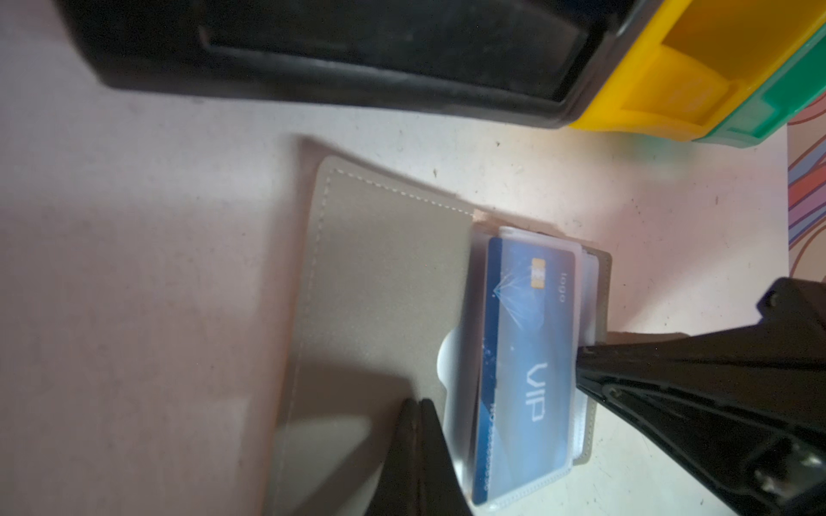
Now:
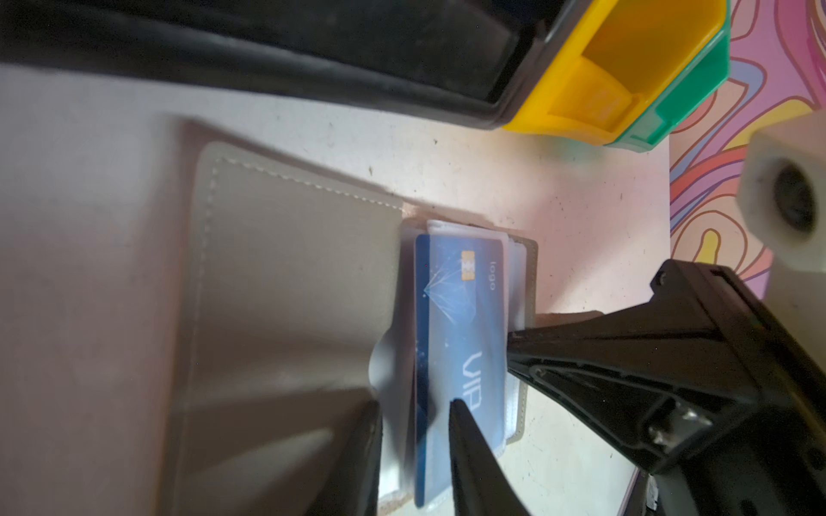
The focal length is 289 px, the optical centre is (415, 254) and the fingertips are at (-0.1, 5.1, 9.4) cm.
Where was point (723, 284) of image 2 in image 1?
out of view
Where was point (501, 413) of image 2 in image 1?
[566, 429]
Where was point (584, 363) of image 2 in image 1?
[669, 387]
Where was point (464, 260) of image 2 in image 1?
[534, 267]
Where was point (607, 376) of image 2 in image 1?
[698, 404]
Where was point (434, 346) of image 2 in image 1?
[502, 347]
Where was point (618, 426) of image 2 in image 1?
[713, 464]
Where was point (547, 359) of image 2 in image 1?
[623, 379]
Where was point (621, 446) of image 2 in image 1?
[717, 488]
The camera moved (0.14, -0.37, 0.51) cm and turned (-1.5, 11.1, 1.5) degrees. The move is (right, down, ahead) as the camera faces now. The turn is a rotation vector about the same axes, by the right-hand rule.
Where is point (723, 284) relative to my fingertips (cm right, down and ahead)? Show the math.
Match in image 1: out of view, so can't triangulate
Depth by eye ≈ 13.1 cm
Right of the camera ≈ 14.1 cm
Down from the camera ≈ 1.3 cm
Offset = (right, down, depth) - fingertips = (14.1, 1.3, 13.1) - (-0.1, 5.1, 9.4) = (14.2, -3.8, 3.7) cm
Between the fingers? no
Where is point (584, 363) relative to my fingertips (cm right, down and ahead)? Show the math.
Match in image 1: (669, 387)
Lens distortion: small
Corrected for the turn = (669, 387) rotated by (1.5, -11.1, -1.5) degrees = (584, 356)
Shift in y = 356 - 363 = -7 px, too small to triangulate
Depth by eye ≈ 12.2 cm
Right of the camera ≈ 7.2 cm
Down from the camera ≈ 4.3 cm
Offset = (right, down, depth) - fingertips = (7.2, 4.3, 12.2) - (-0.1, 5.1, 9.4) = (7.3, -0.8, 2.8) cm
Between the fingers? no
